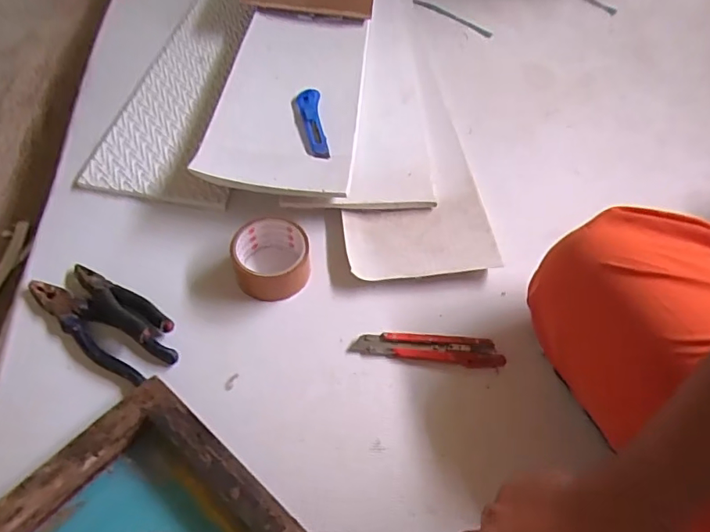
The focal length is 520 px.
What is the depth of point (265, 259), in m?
0.582
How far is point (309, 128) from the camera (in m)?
0.695
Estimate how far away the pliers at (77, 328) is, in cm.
56.2
